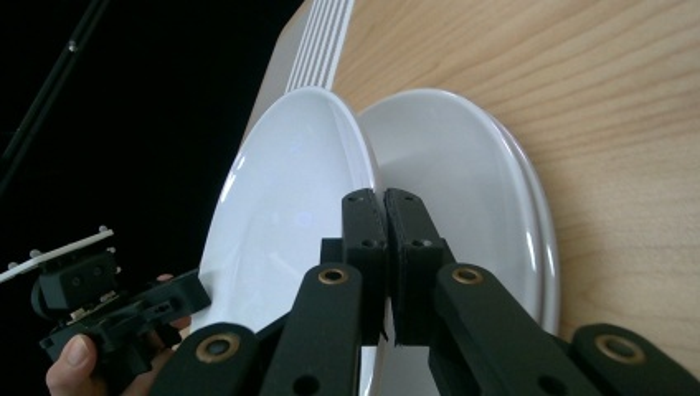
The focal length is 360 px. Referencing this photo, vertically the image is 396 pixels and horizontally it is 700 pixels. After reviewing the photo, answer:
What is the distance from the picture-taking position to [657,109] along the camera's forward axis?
0.350ft

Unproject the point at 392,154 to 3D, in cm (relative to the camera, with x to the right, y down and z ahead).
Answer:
(2.3, -2.3, 19.3)

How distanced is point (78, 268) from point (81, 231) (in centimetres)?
98.0

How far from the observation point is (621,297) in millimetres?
98

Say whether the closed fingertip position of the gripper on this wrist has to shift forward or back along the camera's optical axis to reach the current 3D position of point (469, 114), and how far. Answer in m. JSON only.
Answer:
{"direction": "forward", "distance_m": 0.024}

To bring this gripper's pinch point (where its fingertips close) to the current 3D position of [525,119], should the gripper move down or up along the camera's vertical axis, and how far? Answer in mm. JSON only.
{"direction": "up", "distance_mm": 38}

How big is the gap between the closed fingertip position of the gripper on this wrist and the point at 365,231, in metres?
0.032

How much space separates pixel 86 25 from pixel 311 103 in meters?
1.191

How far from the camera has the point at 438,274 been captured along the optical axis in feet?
0.228

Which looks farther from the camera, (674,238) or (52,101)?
(52,101)

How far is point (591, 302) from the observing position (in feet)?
0.338

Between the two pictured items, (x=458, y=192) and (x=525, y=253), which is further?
(x=458, y=192)

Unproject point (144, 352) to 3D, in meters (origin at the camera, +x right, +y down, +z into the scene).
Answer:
(-0.149, 0.112, 0.258)

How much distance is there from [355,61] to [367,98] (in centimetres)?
6.4

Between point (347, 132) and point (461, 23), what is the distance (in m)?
0.111

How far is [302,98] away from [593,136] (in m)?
0.132

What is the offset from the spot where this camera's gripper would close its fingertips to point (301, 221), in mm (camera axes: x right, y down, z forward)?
(-36, 7, 90)

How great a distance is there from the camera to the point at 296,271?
0.657ft

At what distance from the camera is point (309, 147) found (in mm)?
197

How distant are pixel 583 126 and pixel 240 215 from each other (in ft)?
0.643

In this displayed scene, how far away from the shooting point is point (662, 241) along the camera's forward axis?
9.5 cm

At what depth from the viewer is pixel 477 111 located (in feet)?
0.438

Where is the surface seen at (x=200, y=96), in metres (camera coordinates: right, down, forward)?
(-0.503, -0.342, 1.210)

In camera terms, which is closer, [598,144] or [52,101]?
[598,144]

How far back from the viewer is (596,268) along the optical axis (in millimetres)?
105

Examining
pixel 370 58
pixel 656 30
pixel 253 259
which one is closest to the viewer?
pixel 656 30

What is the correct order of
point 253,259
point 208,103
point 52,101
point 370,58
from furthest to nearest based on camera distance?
point 208,103 > point 52,101 > point 370,58 > point 253,259
